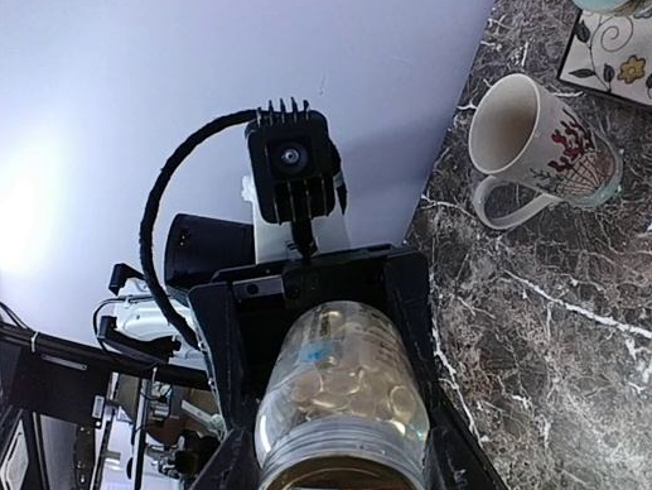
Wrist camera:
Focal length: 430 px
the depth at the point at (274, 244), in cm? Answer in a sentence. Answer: Seen from the camera, the point at (274, 244) lies at a depth of 24.5 centimetres.
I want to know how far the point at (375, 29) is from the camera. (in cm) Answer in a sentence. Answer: The distance from the camera to the point at (375, 29) comes out to 63.8 centimetres.
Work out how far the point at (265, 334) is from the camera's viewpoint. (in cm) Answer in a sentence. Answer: From the lens, the point at (265, 334) is about 20.7 centimetres away.
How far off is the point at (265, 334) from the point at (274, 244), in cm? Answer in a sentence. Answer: The vector from the point at (274, 244) to the point at (265, 334) has a length of 5.8 centimetres.
